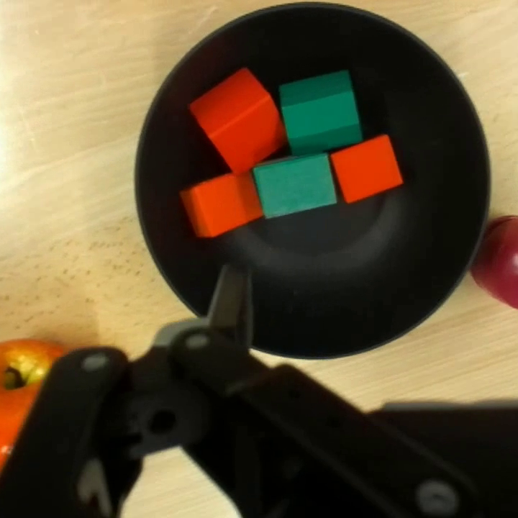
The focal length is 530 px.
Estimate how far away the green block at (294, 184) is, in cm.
27.2
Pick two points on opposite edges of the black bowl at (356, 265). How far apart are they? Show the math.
Physical size ≈ 17.0 cm
Edge pixels: (159, 89), (467, 267)
Size in pixels = √((467 - 159)² + (267 - 89)²) = 356 px
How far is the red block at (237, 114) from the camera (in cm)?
25.9
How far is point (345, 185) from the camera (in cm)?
28.2
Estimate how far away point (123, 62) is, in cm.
30.0
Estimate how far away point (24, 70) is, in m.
0.299
